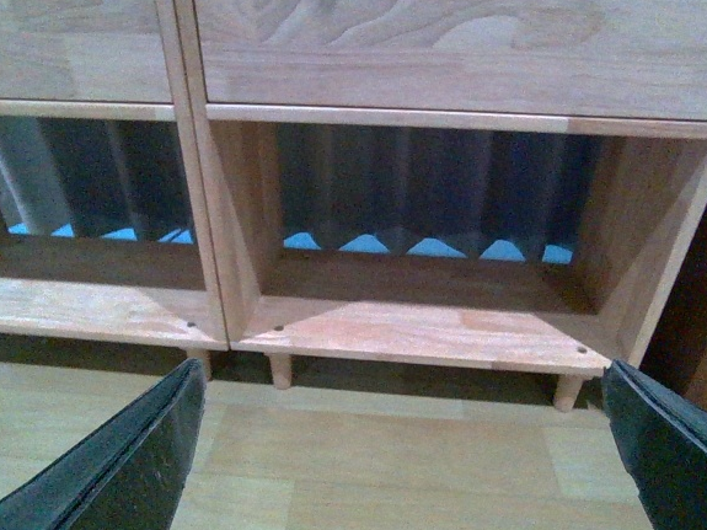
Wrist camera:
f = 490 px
Taking depth into account, what's the distance between the spot at pixel (x=43, y=105) and the spot at pixel (x=517, y=415) (cm)?
Answer: 78.2 centimeters
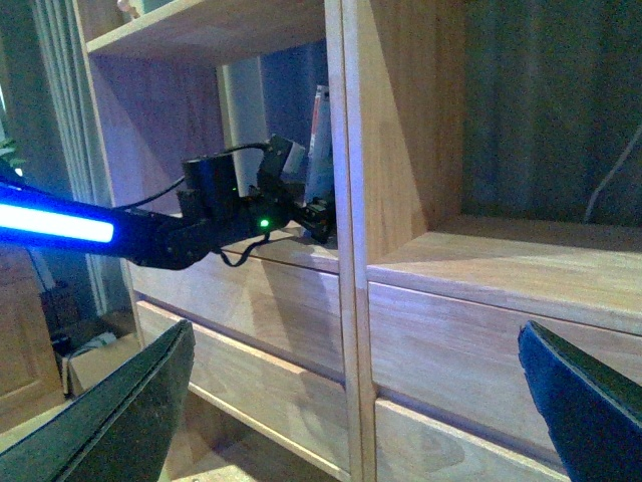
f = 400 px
Taking depth into account, what's the distance between the spot at pixel (x=359, y=302) and the spot at pixel (x=370, y=146) (cm)?
Answer: 17.2 centimeters
